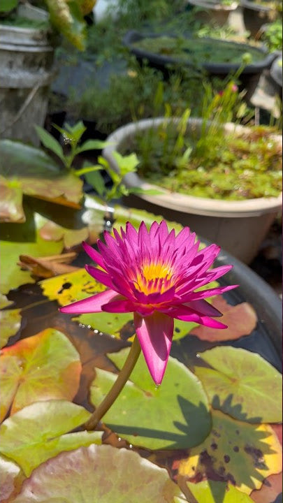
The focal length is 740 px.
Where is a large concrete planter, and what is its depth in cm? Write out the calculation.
Pixel: (202, 211)
Edge pixels: (107, 140), (260, 240)
Span in pixels = √((260 - 107)² + (240 - 140)²) = 183 px
Physical span ≈ 40.0 cm
Depth = focal length × physical span / span in pixels = 740 × 40.0 / 183 = 161.7 cm
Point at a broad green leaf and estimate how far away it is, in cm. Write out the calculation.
Pixel: (155, 405)
Edge pixels: (92, 383), (209, 425)
Span in pixels = √((209 - 92)² + (425 - 383)²) = 124 px
Physical span ≈ 13.6 cm
Depth = focal length × physical span / span in pixels = 740 × 13.6 / 124 = 81.2 cm
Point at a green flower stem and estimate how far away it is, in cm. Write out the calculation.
Pixel: (116, 385)
Edge pixels: (90, 429), (139, 343)
Span in pixels = √((139 - 90)² + (429 - 343)²) = 99 px
Physical span ≈ 8.9 cm
Depth = focal length × physical span / span in pixels = 740 × 8.9 / 99 = 66.5 cm
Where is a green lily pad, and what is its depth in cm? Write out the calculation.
Pixel: (98, 478)
Edge pixels: (26, 481), (172, 481)
Span in pixels = 172 - 26 = 146 px
Physical span ≈ 13.8 cm
Depth = focal length × physical span / span in pixels = 740 × 13.8 / 146 = 69.9 cm
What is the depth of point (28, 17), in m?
1.975
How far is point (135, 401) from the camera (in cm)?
81.4
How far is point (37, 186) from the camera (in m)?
1.041
